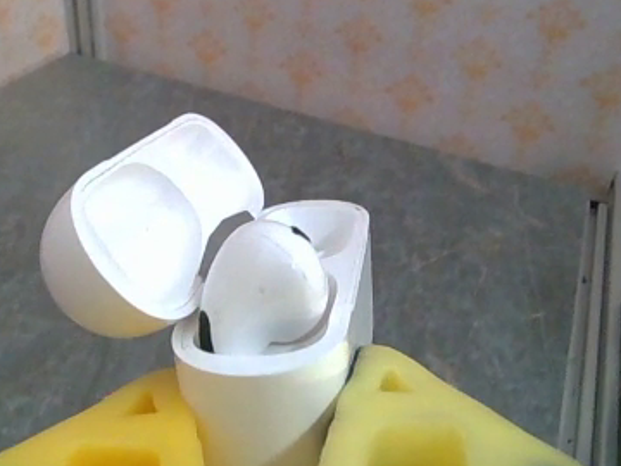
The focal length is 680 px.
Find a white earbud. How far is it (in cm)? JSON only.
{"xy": [266, 290], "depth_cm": 7.7}
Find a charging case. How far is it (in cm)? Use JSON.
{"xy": [128, 233], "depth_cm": 8.1}
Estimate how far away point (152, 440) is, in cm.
7.0
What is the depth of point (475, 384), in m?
0.49
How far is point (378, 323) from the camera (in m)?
0.54
